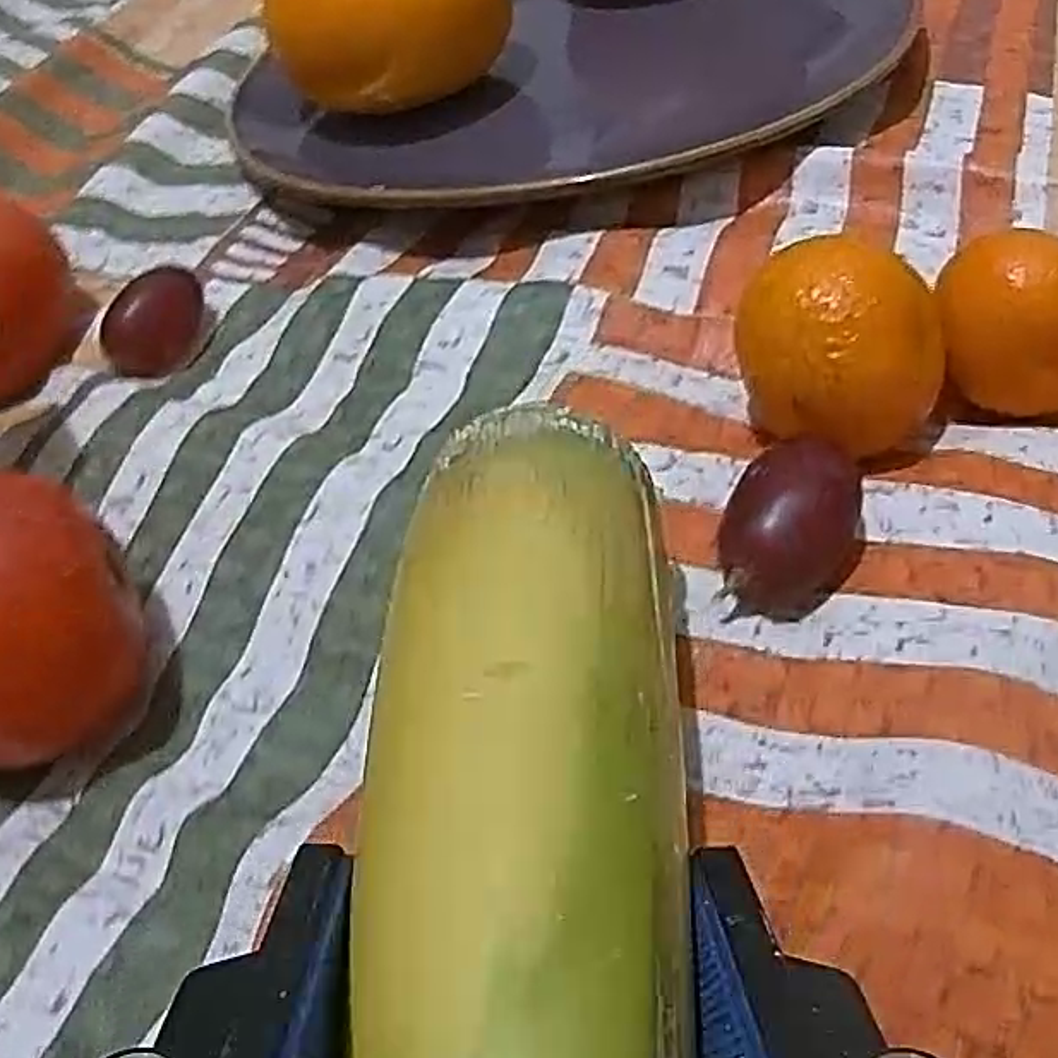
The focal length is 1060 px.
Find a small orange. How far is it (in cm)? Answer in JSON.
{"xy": [390, 9], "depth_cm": 22.8}
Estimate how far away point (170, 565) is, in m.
0.178
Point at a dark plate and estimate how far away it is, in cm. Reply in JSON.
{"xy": [609, 86], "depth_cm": 24.9}
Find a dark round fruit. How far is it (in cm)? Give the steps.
Position in the image: (791, 529)
Opposite edges: (788, 439), (788, 614)
Size in pixels = 614 − 439 = 175 px
True size ≈ 2.6 cm
Distance from the camera = focal length × true size / size in pixels = 1060 × 2.6 / 175 = 15.7 cm
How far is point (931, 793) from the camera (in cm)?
12.9
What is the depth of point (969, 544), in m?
0.153
